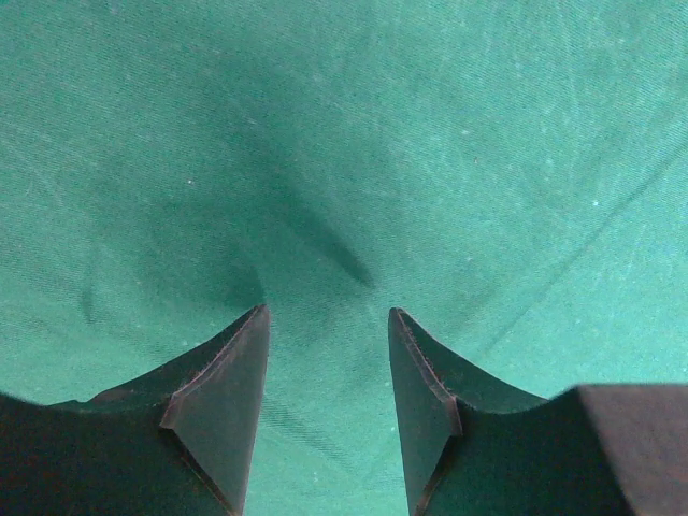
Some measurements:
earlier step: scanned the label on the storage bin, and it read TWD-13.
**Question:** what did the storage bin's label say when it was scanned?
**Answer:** the label said TWD-13.

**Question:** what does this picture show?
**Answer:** a view from above of a slightly wrinkled green surface that looks like fabric, with two dark gripper fingers poking in from the bottom.

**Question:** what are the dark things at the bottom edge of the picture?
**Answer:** they're the two fingers of the gripper.

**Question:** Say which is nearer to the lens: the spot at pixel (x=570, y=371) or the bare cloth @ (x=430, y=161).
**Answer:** the bare cloth @ (x=430, y=161)

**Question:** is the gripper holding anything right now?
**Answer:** no, nothing between its fingers

